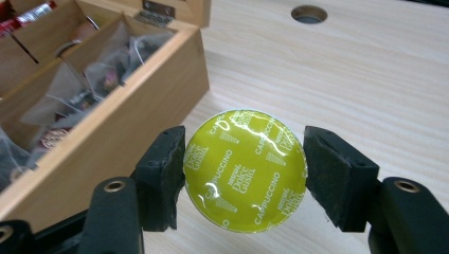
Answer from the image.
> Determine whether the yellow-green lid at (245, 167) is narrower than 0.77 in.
nope
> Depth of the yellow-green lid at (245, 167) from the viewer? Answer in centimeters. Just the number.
8.1
